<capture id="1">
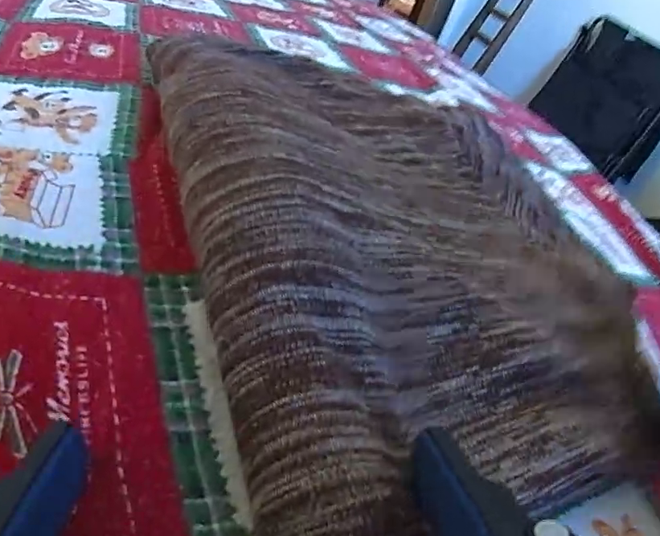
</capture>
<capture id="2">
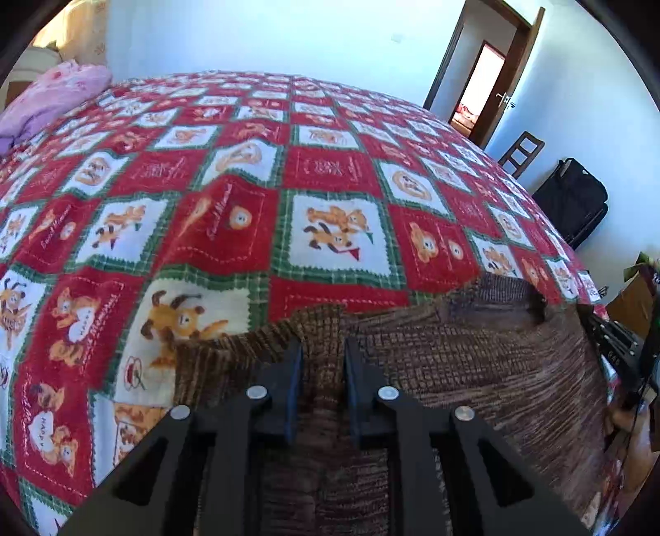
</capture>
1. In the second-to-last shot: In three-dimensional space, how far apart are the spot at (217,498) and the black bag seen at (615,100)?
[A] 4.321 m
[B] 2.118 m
B
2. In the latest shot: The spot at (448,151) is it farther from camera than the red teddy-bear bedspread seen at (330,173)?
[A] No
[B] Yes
B
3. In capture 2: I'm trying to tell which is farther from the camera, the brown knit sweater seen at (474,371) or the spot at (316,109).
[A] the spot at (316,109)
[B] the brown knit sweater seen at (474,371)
A
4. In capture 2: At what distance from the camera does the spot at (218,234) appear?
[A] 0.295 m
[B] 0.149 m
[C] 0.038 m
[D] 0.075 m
B
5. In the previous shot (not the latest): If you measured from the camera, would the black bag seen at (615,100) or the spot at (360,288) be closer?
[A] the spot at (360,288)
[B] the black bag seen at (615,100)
A
